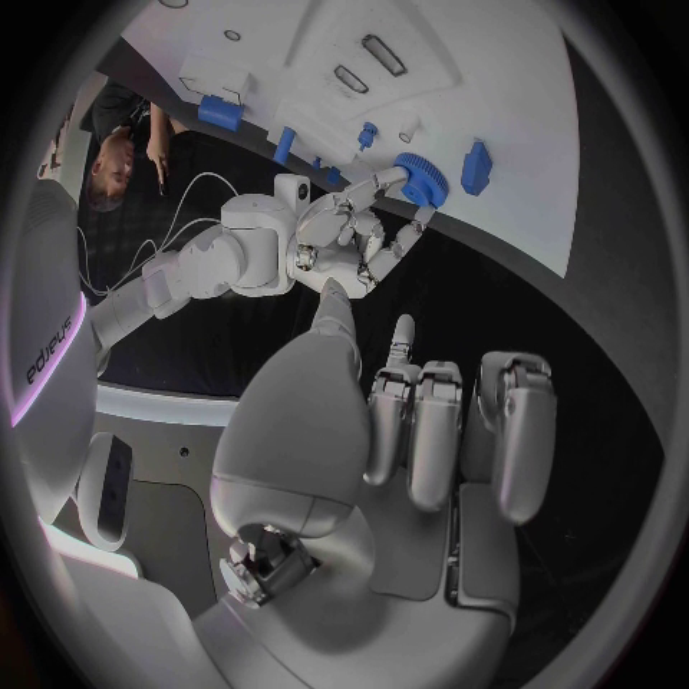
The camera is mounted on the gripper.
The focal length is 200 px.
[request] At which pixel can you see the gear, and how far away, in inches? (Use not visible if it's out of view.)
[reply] (421, 177), 6 inches
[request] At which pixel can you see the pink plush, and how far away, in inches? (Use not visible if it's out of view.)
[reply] not visible
